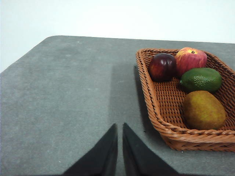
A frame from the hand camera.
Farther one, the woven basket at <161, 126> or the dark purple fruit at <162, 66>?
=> The dark purple fruit.
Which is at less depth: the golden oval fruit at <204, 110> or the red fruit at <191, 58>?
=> The golden oval fruit.
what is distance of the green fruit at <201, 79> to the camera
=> 33 centimeters.
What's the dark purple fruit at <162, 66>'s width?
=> 6 centimeters.
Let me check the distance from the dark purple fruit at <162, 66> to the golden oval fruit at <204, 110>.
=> 14 centimeters.
